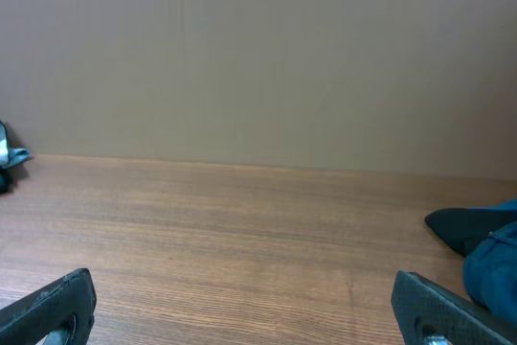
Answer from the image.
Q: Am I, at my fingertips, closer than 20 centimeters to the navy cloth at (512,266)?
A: No
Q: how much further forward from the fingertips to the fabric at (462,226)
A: ~26.3 centimeters
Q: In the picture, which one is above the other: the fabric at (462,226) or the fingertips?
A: The fabric at (462,226)
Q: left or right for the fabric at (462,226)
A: Right
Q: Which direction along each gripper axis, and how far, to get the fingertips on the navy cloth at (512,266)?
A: Right 25.2 centimeters, down 13.6 centimeters, forward 16.2 centimeters
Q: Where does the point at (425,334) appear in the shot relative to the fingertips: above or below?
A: Below
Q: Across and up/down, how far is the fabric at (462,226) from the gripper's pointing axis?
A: Right 27.3 centimeters, down 15.9 centimeters
